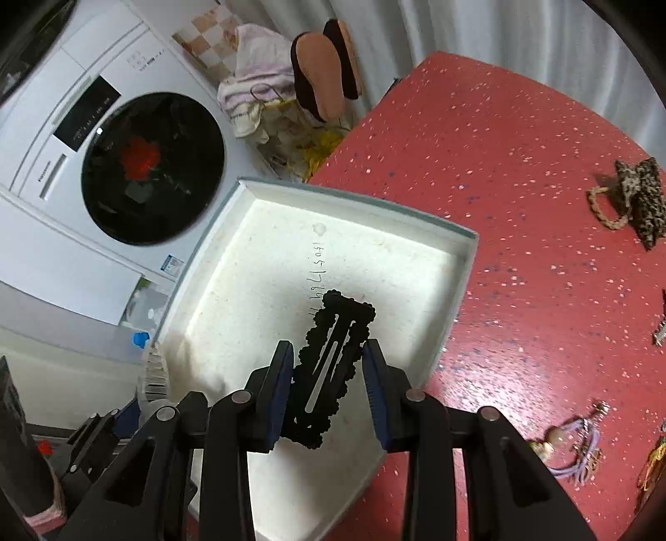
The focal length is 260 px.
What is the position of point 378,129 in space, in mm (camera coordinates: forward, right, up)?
(229, 54, 163)

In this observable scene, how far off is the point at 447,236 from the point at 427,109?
0.181m

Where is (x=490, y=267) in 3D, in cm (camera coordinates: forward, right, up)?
(15.5, 11.6, 1.2)

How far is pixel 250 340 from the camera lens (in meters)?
0.193

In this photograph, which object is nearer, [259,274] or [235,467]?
[235,467]

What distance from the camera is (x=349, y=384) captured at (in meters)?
0.159

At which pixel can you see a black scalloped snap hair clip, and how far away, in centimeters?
[328, 366], 12.3 centimeters

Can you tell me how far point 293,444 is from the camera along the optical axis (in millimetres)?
157

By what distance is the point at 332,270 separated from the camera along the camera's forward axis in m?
0.189

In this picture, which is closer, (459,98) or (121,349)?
(459,98)

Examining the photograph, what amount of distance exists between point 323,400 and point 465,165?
21.6 cm

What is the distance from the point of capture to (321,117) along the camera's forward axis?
0.507 m

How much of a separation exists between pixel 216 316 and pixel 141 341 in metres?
0.746

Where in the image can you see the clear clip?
(153,370)

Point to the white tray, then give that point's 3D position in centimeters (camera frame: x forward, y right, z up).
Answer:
(267, 249), at (21.7, -5.2, 3.0)

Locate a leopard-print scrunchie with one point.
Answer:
[640, 199]

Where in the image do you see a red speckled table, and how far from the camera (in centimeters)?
(520,199), 15.9 centimeters

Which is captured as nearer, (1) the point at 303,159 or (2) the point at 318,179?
(2) the point at 318,179

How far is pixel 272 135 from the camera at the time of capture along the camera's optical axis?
860mm

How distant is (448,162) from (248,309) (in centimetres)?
21.5

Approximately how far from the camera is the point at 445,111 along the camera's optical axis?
212 mm

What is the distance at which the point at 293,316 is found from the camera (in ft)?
0.615
